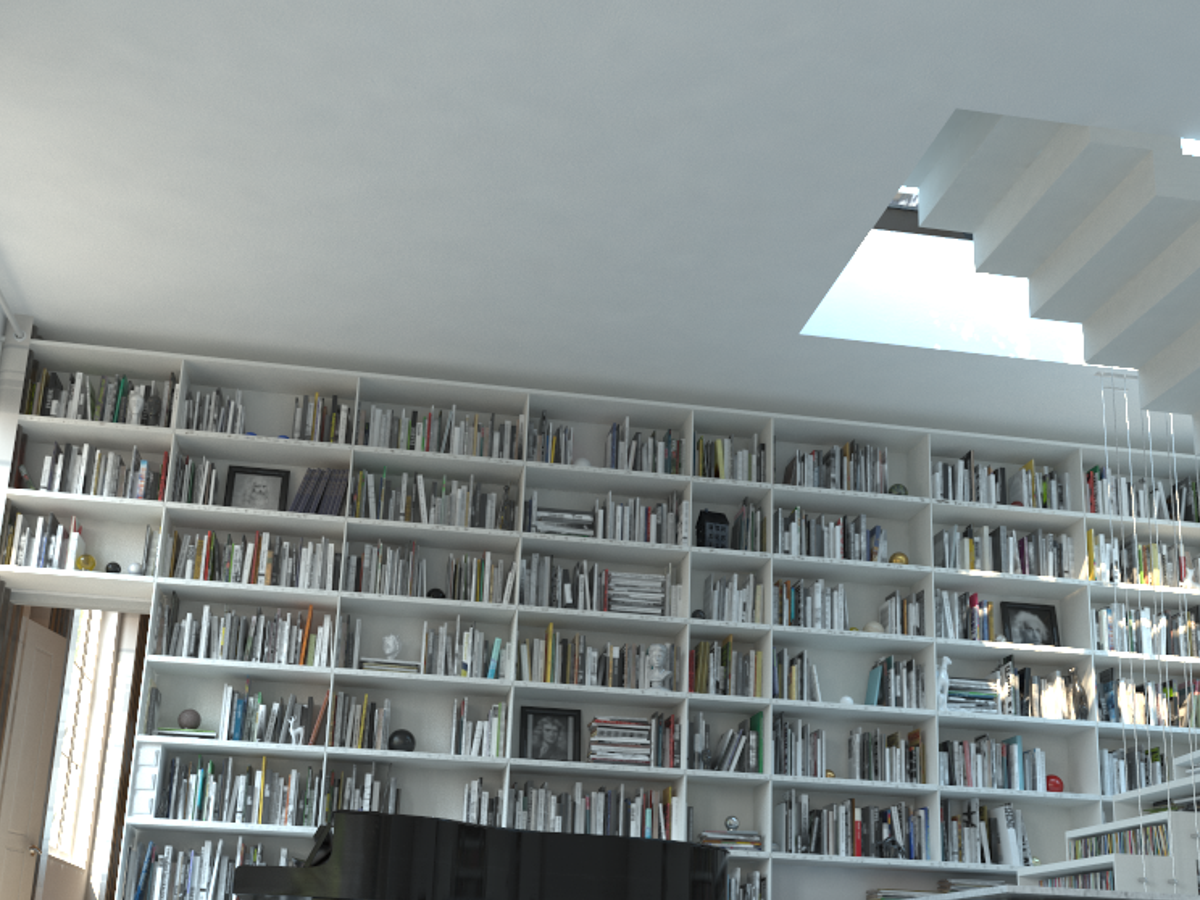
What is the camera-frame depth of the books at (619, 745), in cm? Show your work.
Opposite edges: (589, 745), (650, 746)
Actual size across the view ≈ 29.4 cm
Apparent size = √((650 - 589)² + (746 - 745)²) = 61 px
Focal length ≈ 1430 px
Distance from the camera = focal length × actual size / apparent size = 1430 × 29.4 / 61 = 689.2 cm
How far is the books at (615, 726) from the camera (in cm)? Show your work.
Opposite edges: (589, 725), (649, 725)
Actual size across the view ≈ 29.6 cm
Apparent size = 649 - 589 = 60 px
Distance from the camera = focal length × actual size / apparent size = 1430 × 29.6 / 60 = 705.5 cm
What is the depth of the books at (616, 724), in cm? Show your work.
Opposite edges: (589, 724), (650, 723)
Actual size across the view ≈ 29.7 cm
Apparent size = √((650 - 589)² + (724 - 723)²) = 61 px
Distance from the camera = focal length × actual size / apparent size = 1430 × 29.7 / 61 = 696.2 cm
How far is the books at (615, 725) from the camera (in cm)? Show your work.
Opposite edges: (589, 724), (650, 723)
Actual size across the view ≈ 29.5 cm
Apparent size = √((650 - 589)² + (724 - 723)²) = 61 px
Distance from the camera = focal length × actual size / apparent size = 1430 × 29.5 / 61 = 691.6 cm
